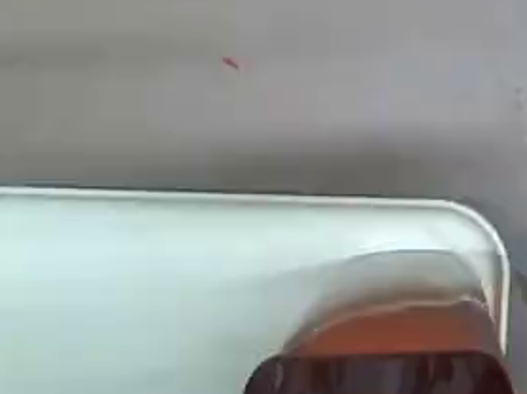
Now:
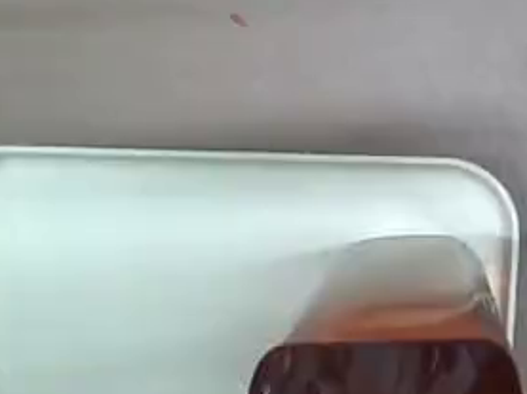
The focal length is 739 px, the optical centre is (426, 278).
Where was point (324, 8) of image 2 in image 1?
[315, 50]
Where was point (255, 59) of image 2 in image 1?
[247, 100]
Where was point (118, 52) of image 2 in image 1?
[112, 93]
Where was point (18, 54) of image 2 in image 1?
[12, 95]
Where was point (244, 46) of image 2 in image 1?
[236, 87]
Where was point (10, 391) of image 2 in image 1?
out of view
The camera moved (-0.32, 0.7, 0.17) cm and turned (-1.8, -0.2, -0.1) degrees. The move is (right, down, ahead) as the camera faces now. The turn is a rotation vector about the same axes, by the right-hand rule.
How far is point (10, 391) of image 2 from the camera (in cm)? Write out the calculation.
Same point in image 1: out of view, so can't triangulate
Depth: about 36.5 cm
